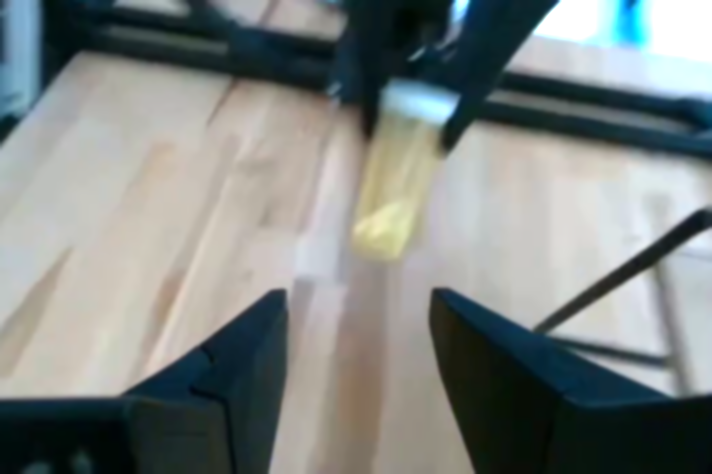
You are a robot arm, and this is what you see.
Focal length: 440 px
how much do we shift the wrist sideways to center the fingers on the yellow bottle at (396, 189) right 15 mm
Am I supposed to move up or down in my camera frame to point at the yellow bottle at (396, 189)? up
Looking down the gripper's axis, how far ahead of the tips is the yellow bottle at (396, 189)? 56 mm
